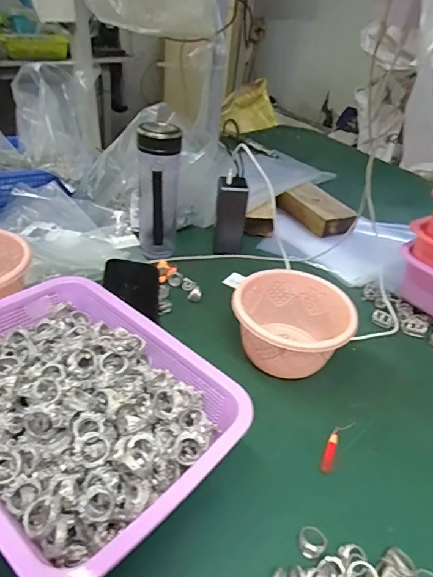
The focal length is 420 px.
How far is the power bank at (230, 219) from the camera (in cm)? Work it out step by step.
Edge pixels: (235, 175), (229, 254)
Real size ≈ 14.0 cm
Size in the image = √((235 − 229)² + (254 − 175)²) = 79 px
Distance from the camera = focal length × real size / size in the image = 420 × 14.0 / 79 = 74.4 cm
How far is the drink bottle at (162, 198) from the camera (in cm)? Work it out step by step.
Edge pixels: (159, 122), (159, 258)
Real size ≈ 21.5 cm
Size in the image = 258 − 122 = 136 px
Distance from the camera = focal length × real size / size in the image = 420 × 21.5 / 136 = 66.4 cm
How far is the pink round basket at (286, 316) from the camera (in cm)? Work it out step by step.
Edge pixels: (234, 315), (358, 315)
Real size ≈ 16.0 cm
Size in the image = 358 − 234 = 124 px
Distance from the camera = focal length × real size / size in the image = 420 × 16.0 / 124 = 54.2 cm
